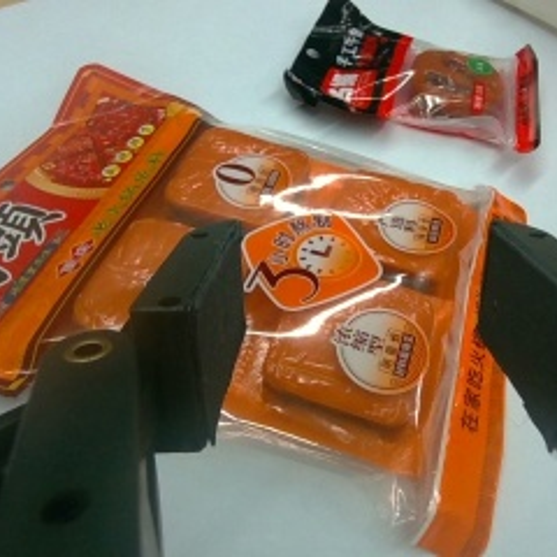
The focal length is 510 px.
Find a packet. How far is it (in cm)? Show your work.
Position in the image: (370, 70)
Opposite edges: (302, 46), (537, 99)
Span in pixels = √((537 - 302)² + (99 - 46)²) = 241 px
Real span ≈ 15.2 cm
Distance from the camera = focal length × real span / span in pixels = 510 × 15.2 / 241 = 32.2 cm
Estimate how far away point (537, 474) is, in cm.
19.2
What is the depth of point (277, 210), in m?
0.230
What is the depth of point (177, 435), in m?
0.082
